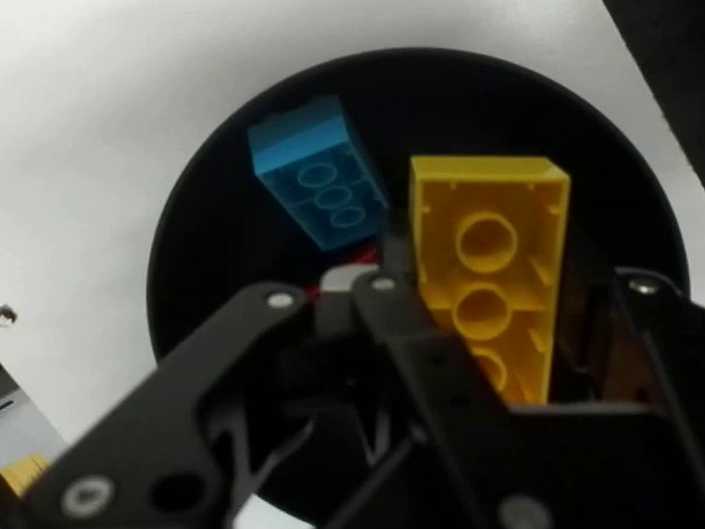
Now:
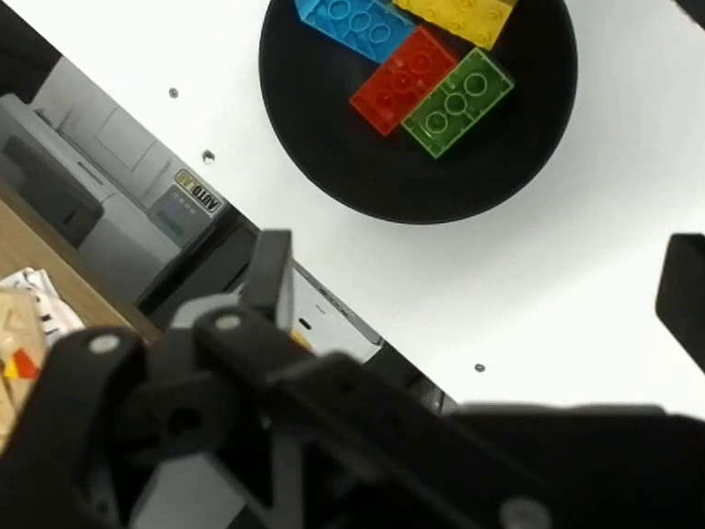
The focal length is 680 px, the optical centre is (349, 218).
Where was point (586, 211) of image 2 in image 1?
hidden
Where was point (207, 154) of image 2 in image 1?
[5, 311]
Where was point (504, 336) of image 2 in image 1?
out of view
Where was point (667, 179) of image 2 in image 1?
hidden
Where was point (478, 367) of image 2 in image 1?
out of view
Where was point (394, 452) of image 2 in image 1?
on the gripper
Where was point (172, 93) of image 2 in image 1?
out of view
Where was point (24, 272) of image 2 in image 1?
out of view
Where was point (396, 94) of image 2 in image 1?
hidden
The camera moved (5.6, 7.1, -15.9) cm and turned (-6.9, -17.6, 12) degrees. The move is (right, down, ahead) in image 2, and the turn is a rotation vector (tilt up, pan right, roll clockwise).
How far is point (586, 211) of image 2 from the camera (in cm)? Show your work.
Match in image 1: hidden, so can't triangulate
Depth ~ 43.3 cm
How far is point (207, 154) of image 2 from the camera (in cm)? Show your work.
Match in image 1: (5, 311)
Lens distortion: small
Without the rotation = (5, 311) rotated by (6.9, 17.6, -12) degrees = (255, 265)
Parallax in y = 265 - 154 = 111 px
Pixels from centre = 265 - 218 = 47 px
Depth = (focal length * move down - pixels from centre * move ahead) / parallax = (680 * 7.1 - 47 * (-15.9)) / 111 = (4828 - (-747.3)) / 111 = 5575.3 / 111 = 50.2 cm
